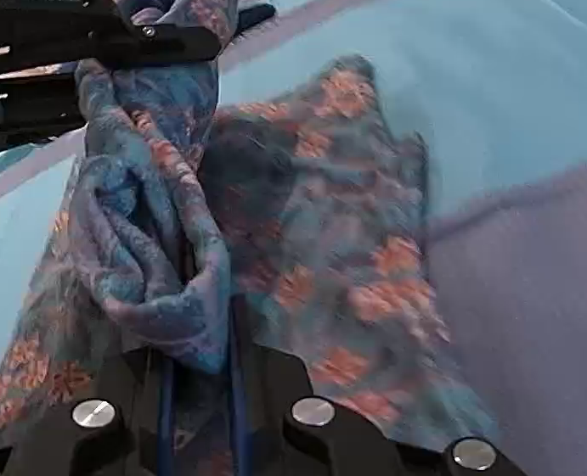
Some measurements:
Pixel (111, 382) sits 0.09 meters from the camera.
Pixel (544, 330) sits 0.16 meters from the camera.
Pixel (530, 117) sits 0.23 meters from the camera.
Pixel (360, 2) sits 0.40 meters from the camera.
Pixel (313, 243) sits 0.20 meters from the camera.
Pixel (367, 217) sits 0.21 meters from the camera.
